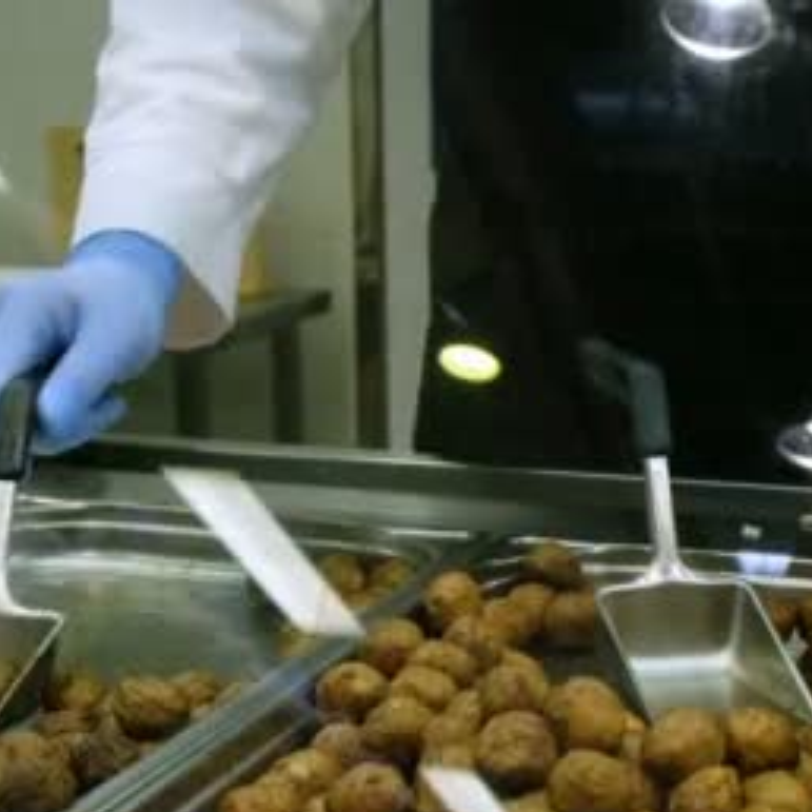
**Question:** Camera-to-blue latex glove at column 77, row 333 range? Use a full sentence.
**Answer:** The blue latex glove at column 77, row 333 appears at a camera distance of 1.82 metres.

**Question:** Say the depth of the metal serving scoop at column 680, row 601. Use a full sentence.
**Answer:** The distance between the lens and the metal serving scoop at column 680, row 601 is 1.71 metres.

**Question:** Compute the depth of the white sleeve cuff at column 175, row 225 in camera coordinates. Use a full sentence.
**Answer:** The white sleeve cuff at column 175, row 225 is at a depth of 1.90 metres.

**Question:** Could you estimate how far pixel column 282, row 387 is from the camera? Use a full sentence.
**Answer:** The z-distance from the camera to pixel column 282, row 387 is 2.71 metres.

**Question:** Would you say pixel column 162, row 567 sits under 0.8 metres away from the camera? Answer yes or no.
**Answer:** no

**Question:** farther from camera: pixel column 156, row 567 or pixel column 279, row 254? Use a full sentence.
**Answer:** In this photo, of pixel column 156, row 567 and pixel column 279, row 254, the more distant one is pixel column 279, row 254.

